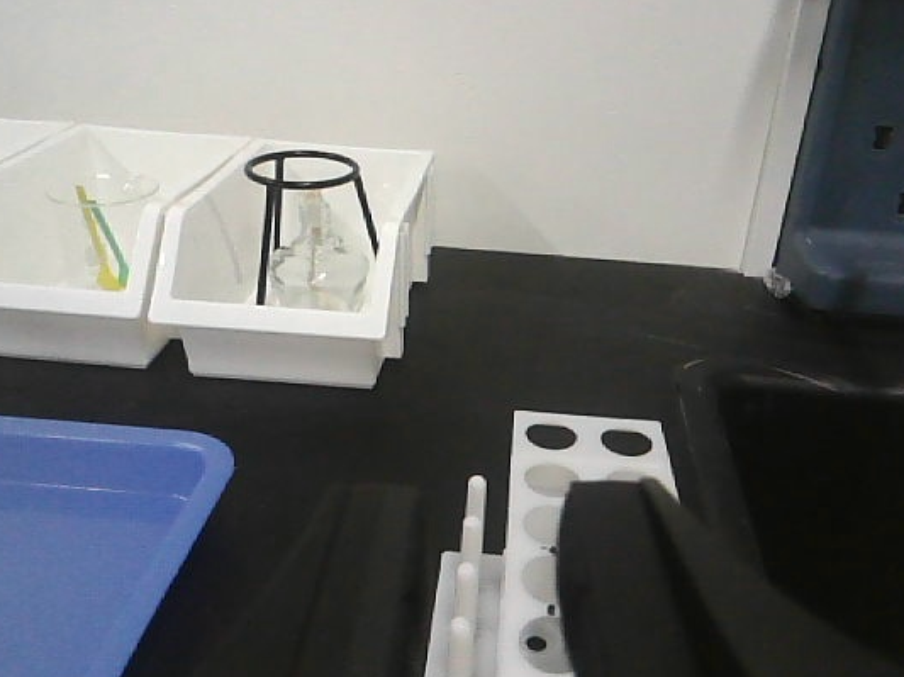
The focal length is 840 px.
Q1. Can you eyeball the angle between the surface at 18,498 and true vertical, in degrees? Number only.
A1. 85

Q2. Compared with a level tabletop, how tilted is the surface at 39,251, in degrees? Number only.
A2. 78

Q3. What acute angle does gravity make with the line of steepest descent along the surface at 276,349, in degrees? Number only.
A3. 12

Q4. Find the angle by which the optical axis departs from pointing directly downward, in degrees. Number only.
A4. 61

